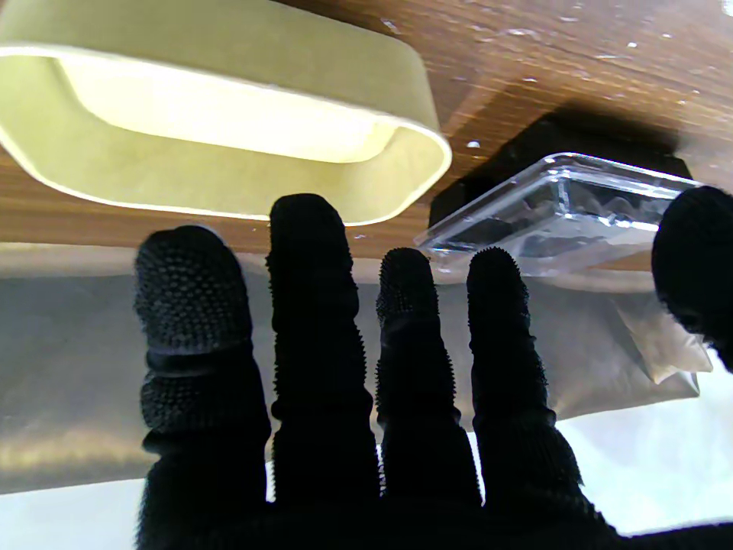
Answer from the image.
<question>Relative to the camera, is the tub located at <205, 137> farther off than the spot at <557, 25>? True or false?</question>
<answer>True.</answer>
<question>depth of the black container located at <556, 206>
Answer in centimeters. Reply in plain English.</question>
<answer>In camera coordinates, the black container located at <556, 206> has a depth of 21.4 centimeters.</answer>
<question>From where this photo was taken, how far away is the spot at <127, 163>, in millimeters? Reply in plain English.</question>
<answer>The spot at <127, 163> lies at roughly 211 millimeters from the camera.</answer>
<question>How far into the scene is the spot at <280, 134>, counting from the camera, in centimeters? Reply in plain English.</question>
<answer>From the viewpoint of this photo, the spot at <280, 134> is 22.6 centimeters away.</answer>
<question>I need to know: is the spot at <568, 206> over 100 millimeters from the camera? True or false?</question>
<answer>True.</answer>
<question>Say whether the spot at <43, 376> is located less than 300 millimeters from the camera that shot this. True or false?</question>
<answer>False.</answer>
